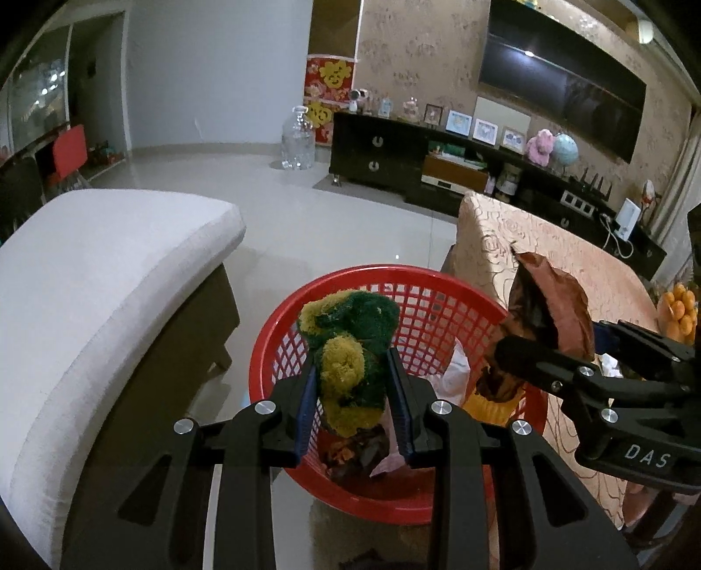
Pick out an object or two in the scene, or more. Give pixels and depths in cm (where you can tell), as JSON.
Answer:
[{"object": "brown paper", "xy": [557, 307], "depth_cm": 9.2}, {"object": "red mesh basket", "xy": [438, 307]}, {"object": "white cushioned bench", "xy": [110, 272]}]

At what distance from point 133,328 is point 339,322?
0.266 metres

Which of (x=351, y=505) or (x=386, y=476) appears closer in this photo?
(x=351, y=505)

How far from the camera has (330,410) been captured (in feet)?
0.358

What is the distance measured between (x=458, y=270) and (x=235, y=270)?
737mm

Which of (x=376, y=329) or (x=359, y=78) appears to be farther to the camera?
(x=359, y=78)

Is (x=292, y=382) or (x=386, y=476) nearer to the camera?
(x=292, y=382)

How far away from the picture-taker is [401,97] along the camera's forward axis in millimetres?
1381

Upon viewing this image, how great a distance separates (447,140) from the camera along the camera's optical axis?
1158mm

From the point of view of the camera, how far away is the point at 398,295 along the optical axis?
0.258 metres

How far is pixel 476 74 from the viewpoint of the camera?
3.674ft

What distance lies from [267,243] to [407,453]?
106.5cm

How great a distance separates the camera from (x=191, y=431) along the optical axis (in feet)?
0.201

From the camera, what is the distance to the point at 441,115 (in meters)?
1.127

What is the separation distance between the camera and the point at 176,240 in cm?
30.6

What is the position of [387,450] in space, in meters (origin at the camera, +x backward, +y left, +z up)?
(-0.211, -0.033, -0.141)

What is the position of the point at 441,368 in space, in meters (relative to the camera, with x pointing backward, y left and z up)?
(-0.266, -0.095, -0.080)

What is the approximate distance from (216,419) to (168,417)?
0.193 m
